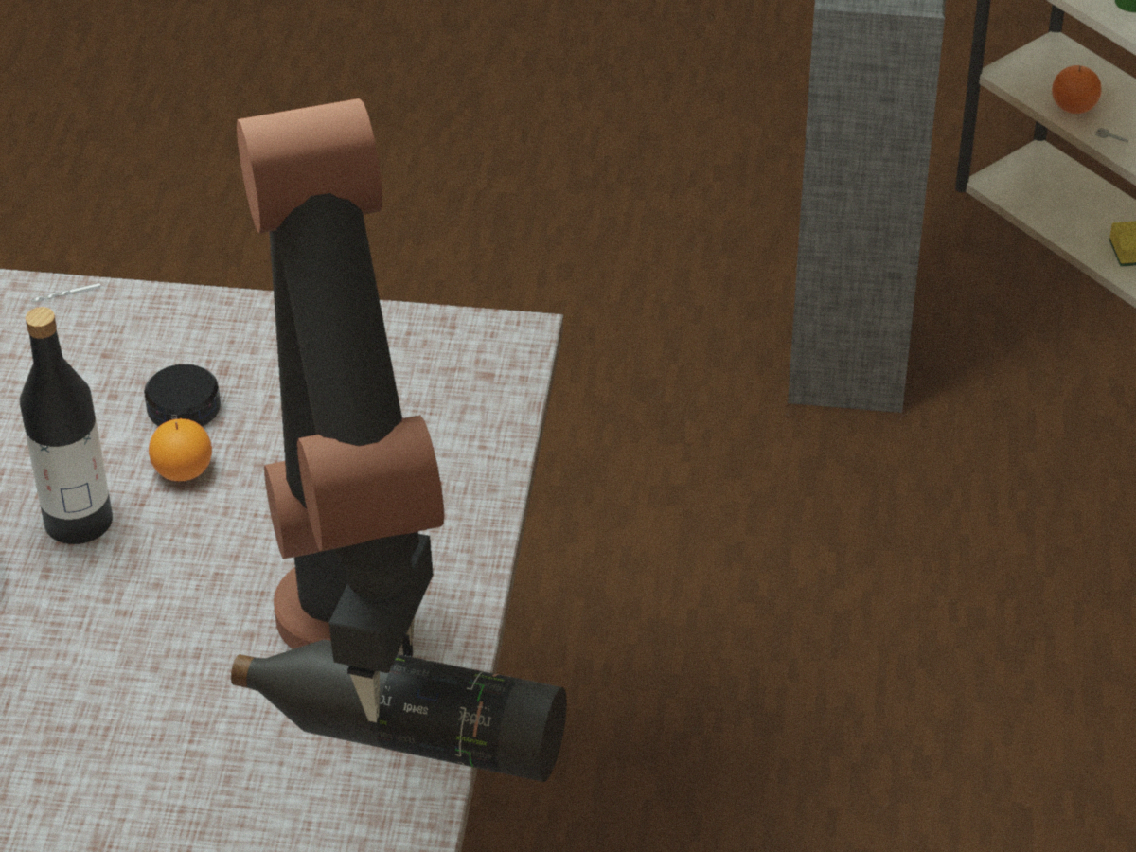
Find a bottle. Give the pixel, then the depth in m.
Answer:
(62, 439), 2.875 m

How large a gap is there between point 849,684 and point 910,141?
77.5 centimetres

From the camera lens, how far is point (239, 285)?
4.463 metres

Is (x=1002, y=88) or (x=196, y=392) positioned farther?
(x=1002, y=88)

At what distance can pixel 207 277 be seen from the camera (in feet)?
14.688

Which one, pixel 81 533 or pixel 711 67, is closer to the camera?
pixel 81 533

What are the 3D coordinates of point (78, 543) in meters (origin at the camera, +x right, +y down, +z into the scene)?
(-0.538, 0.129, 2.985)

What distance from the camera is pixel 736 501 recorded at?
4.097 metres

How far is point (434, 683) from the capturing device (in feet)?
8.139

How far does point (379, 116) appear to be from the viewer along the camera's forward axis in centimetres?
478.6

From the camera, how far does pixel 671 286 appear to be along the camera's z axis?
14.610 ft

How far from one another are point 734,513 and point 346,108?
1851mm

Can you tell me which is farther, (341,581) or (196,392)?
(196,392)

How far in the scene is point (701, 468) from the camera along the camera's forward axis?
13.611 ft

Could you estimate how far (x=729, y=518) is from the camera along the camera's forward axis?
160.29 inches

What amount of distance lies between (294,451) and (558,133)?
2172 millimetres

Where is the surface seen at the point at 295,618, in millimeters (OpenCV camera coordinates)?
(-286, 202, 2857)

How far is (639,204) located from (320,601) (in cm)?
189.6
